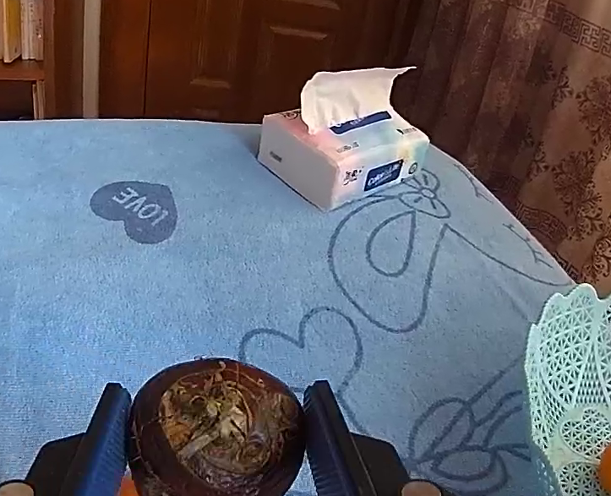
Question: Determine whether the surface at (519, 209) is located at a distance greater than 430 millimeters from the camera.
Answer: Yes.

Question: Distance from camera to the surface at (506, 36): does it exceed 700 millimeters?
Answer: Yes.

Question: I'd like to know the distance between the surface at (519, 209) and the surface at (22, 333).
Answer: 993 millimeters.

